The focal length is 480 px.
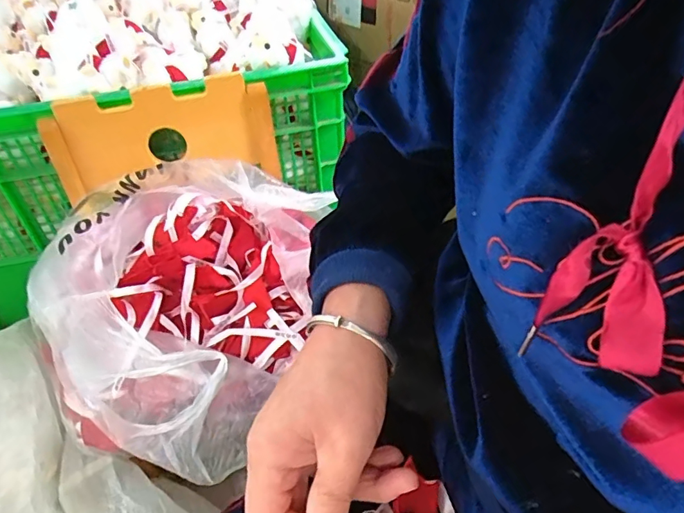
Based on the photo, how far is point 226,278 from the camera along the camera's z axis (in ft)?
1.892

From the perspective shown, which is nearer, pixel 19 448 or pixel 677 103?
pixel 677 103

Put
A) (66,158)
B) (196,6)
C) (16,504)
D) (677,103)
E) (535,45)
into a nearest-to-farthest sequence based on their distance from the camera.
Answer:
1. (677,103)
2. (535,45)
3. (16,504)
4. (66,158)
5. (196,6)

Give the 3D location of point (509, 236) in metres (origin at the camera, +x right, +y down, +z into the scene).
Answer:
(0.084, -0.010, 0.240)

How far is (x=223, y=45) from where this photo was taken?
766mm

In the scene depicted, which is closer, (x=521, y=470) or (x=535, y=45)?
(x=535, y=45)

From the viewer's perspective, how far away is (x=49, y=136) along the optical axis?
592mm

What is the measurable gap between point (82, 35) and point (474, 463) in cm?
74.5

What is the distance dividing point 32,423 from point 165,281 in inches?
8.02

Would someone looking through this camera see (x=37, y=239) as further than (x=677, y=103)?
Yes

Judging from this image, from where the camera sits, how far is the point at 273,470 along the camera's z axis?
249 millimetres

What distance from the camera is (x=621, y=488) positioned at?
0.718 ft

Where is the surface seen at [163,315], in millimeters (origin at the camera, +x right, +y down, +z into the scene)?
(-222, 73, 593)

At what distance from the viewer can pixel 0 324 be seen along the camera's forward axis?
2.642ft

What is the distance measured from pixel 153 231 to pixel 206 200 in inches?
2.90

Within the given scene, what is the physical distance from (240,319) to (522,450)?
0.369 m

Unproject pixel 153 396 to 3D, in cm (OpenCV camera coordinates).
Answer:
(-21.2, 15.8, 53.6)

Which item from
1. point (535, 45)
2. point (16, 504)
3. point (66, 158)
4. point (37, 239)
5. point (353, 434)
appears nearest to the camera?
point (535, 45)

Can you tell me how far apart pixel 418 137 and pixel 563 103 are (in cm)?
15.4

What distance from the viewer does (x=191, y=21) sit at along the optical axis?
0.829m

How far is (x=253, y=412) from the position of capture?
0.528 metres

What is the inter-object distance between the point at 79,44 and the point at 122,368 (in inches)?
17.94

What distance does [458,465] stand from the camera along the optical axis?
1.032 feet
